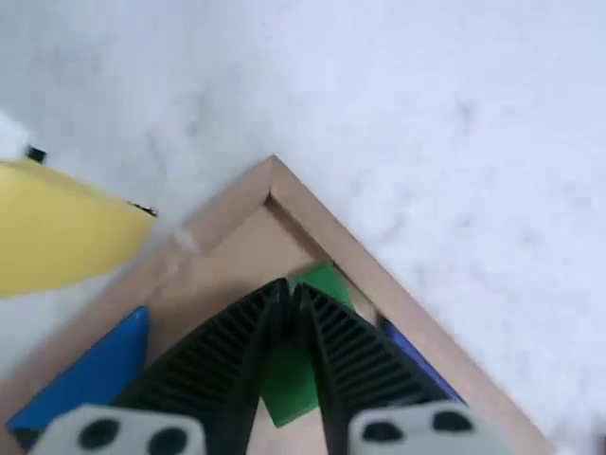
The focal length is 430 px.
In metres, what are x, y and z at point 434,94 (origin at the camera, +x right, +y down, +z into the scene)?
(0.045, -0.050, 0.159)

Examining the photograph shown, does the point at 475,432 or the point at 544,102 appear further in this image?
the point at 544,102

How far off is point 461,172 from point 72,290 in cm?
13.8

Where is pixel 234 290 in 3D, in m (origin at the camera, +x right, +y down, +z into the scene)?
(-0.026, 0.021, 0.141)

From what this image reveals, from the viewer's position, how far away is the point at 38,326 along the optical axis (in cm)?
13.6

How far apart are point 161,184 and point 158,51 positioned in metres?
0.051

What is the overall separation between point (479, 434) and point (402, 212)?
0.286 ft

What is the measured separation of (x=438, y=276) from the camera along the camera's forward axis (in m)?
0.146

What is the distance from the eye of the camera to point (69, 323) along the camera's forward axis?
13.7 centimetres

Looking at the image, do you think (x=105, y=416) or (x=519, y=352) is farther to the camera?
(x=519, y=352)

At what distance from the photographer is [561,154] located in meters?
0.157

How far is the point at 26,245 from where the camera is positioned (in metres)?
0.070

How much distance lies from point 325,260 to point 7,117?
0.122 meters

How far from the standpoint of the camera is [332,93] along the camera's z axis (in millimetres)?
157

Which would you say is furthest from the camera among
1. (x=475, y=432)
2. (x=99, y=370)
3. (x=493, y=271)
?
(x=493, y=271)

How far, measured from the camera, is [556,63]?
164 mm

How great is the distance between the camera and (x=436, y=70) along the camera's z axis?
161mm

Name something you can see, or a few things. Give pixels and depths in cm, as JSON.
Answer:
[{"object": "wooden tray", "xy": [313, 227], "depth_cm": 14.5}]
